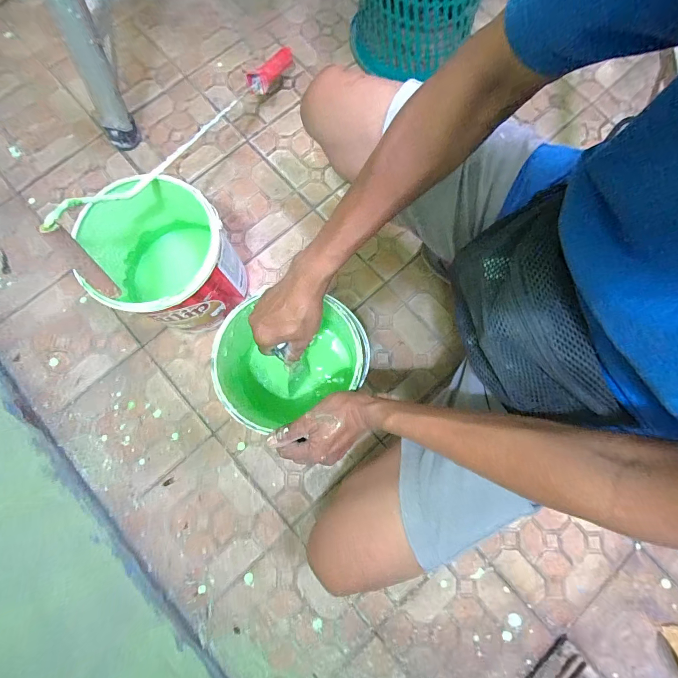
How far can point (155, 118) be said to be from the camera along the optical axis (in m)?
0.68

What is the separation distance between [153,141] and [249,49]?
0.29m

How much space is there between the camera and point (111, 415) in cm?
57.3

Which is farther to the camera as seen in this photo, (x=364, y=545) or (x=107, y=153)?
(x=107, y=153)

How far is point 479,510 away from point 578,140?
781 millimetres

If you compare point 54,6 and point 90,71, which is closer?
point 54,6

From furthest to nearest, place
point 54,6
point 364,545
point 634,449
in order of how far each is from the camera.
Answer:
point 54,6
point 364,545
point 634,449

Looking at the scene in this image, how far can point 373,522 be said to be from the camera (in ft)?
1.25

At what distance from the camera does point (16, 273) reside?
2.023 feet

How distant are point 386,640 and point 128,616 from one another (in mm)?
372

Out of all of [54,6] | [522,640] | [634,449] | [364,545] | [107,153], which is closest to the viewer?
[634,449]

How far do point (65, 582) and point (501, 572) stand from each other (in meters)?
0.61

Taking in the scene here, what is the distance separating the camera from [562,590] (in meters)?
0.54

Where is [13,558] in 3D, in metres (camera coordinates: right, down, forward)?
(-0.369, 0.249, 0.381)

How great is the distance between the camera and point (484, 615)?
0.53 m

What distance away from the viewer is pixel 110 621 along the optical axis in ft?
1.39

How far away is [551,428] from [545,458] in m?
0.03

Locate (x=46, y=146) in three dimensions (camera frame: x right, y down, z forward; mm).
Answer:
(-572, -377, 658)

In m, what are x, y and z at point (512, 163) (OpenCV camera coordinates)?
(0.191, -0.192, 0.369)

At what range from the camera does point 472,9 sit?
591 mm

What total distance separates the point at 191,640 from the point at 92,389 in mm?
421

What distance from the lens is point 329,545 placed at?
1.321 ft

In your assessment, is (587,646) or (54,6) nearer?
(54,6)
